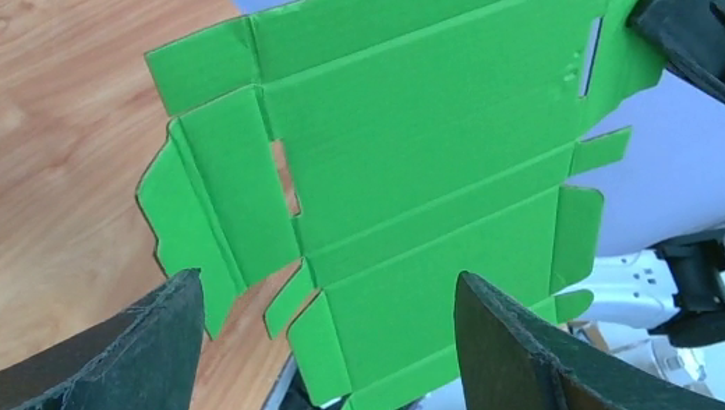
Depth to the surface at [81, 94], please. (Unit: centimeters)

Roughly 48.9 centimeters

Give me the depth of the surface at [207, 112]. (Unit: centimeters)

Roughly 17.5 centimeters

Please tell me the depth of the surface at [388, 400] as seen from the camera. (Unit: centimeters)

Roughly 30.8 centimeters

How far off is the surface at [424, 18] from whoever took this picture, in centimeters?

Roughly 18.9 centimeters

